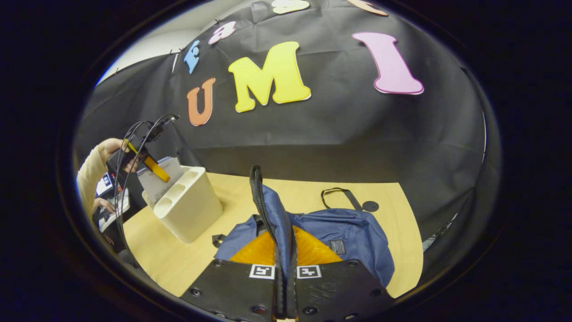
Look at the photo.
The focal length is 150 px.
Query: Find the distance between the spot at <273, 225> and the camera. Give it in m.
Result: 0.12 m
Query: Give me the range from the camera to the spot at <182, 219>. Give it in m.
Result: 0.32 m
Query: What's the depth of the spot at <275, 181> in this frame, in m?
Result: 0.67 m
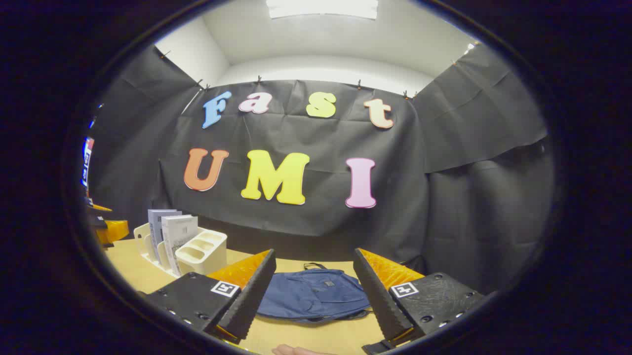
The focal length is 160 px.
Query: Find the distance between the spot at <241, 136> and the camera. Give it in m.
Result: 0.90 m
Query: Give me the range from the camera to the spot at <402, 179>. Give it in m.
Result: 0.90 m
Query: What's the depth of the spot at <414, 107> in this frame, in m?
Result: 0.94 m
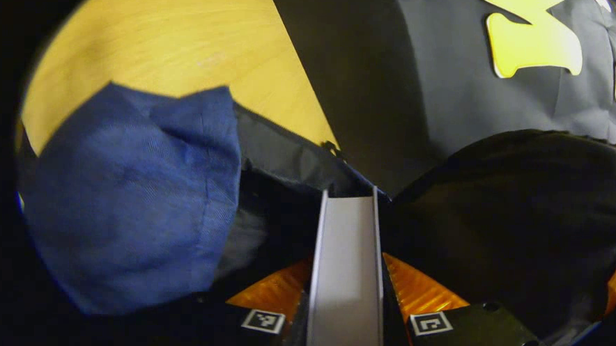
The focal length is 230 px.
Query: Find the distance between the spot at <331, 233> and the camera. Give it in m.
Result: 0.12 m
Query: Give me the range from the camera to the spot at <342, 322>. Give it in m.
Result: 0.08 m
Query: What's the depth of the spot at <487, 69> in this frame, in m?
Result: 0.25 m
